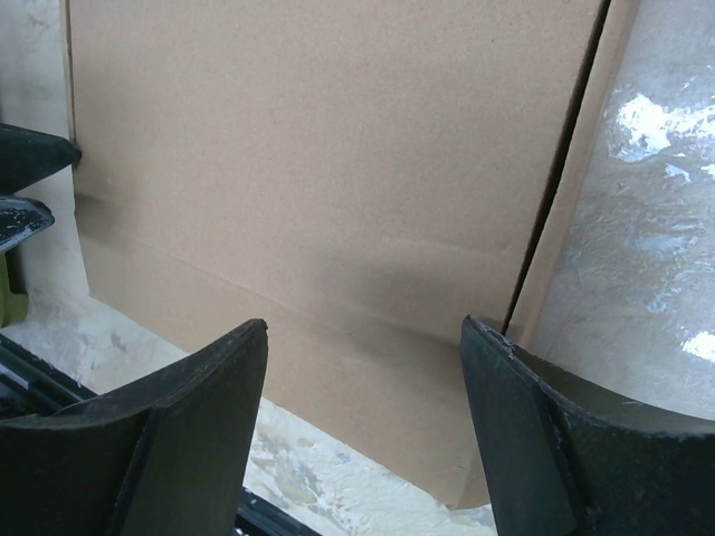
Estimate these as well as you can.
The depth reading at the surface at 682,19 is 0.153 m.
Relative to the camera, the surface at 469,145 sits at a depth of 0.138 m.
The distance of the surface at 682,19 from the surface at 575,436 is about 0.163 m.
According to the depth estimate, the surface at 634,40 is 0.160 m from the camera.
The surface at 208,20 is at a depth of 0.179 m.
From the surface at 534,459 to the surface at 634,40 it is 0.159 m.
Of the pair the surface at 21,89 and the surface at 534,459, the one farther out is the surface at 21,89.
